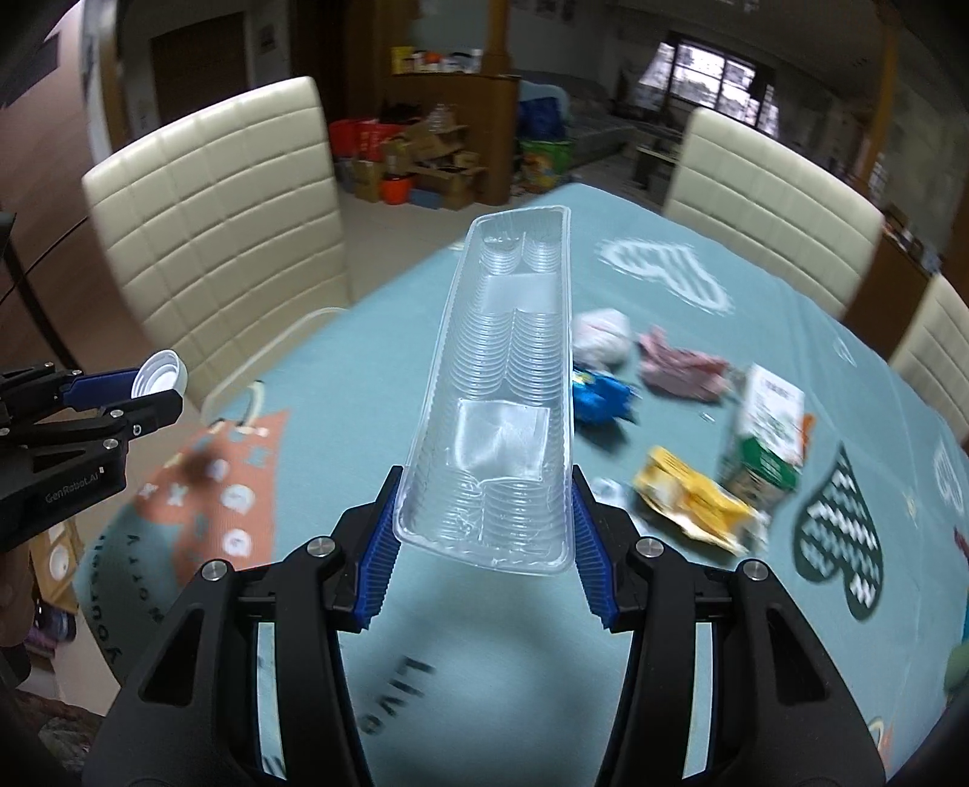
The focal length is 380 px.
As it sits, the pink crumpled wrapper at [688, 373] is 3.9 cm tall.
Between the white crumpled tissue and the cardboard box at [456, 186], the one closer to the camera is the white crumpled tissue.
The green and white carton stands 4.1 cm high.
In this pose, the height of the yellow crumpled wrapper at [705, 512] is 2.8 cm.
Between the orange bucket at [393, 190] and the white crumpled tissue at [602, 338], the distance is 229.1 cm.
